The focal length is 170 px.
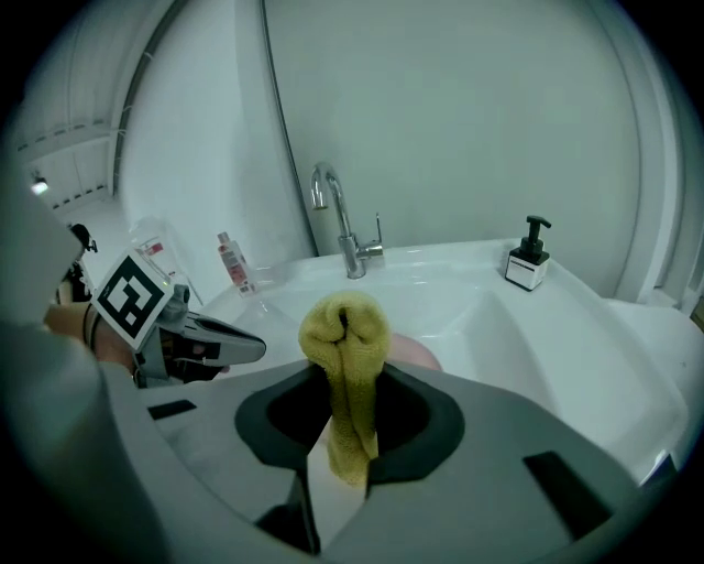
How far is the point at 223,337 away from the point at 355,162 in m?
0.581

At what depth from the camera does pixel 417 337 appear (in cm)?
37.2

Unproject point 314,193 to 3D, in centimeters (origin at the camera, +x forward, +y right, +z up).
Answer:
(22.5, -5.8, 12.8)

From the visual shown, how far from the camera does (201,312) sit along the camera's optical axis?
0.446 metres

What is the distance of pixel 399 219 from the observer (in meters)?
0.531

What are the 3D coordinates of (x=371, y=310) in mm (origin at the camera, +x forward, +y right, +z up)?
(80, 9, -15)

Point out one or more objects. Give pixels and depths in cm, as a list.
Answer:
- folded yellow cloth [347, 343]: 8.4 cm

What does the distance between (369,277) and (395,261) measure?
0.083 metres

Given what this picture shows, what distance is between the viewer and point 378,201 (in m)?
0.523

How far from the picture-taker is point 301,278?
49.4 centimetres

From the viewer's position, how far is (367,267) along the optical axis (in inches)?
17.37

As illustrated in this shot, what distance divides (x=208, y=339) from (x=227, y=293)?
1.683 feet

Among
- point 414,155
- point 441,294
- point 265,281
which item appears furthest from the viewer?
point 265,281

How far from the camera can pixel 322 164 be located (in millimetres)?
236

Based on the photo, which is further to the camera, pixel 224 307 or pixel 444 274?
pixel 224 307

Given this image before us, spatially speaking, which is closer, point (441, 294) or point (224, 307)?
point (441, 294)

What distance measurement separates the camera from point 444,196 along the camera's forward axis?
0.456m

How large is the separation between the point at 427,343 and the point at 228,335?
1.231 feet
